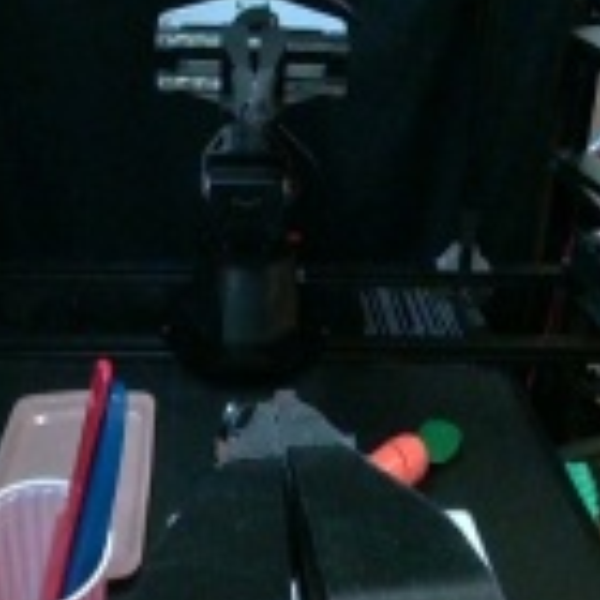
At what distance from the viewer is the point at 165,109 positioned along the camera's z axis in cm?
93.5

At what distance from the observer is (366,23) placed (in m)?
0.90

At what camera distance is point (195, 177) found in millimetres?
968

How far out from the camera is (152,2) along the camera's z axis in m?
0.89

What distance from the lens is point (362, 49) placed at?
910 mm

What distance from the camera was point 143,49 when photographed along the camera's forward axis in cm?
90.8
